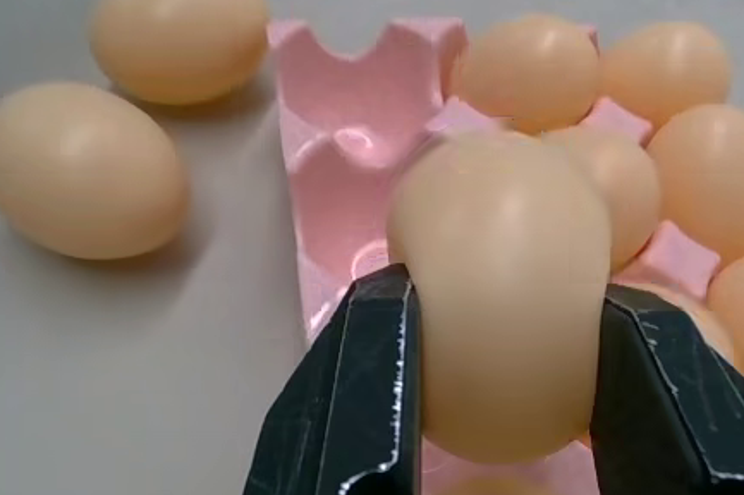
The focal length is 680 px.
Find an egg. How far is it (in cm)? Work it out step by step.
Pixel: (78, 169)
Opposite edges: (82, 85), (82, 256)
Span in the image = 256 − 85 = 171 px
True span ≈ 4.1 cm
Distance = focal length × true span ÷ span in the image = 680 × 4.1 ÷ 171 = 16.3 cm
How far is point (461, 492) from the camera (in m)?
0.115
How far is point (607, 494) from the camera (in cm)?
8.1
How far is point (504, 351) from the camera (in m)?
0.082
